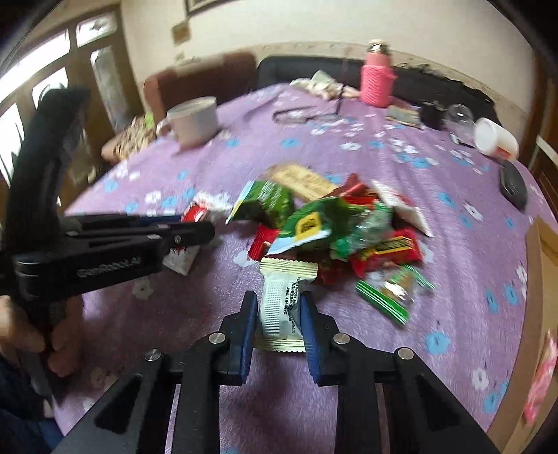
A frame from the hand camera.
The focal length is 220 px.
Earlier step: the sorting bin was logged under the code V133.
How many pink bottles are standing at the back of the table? One
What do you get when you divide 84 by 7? 12
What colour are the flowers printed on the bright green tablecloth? The tablecloth is purple, not bright green, and its printed flowers are blue and white.
Where along the depth axis is the point at (384,101), counting from the camera? Depth: 39.7 cm.
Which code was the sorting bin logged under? The sorting bin was logged under the code V133.
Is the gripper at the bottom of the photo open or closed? It is closed on a small pale wrapped item.
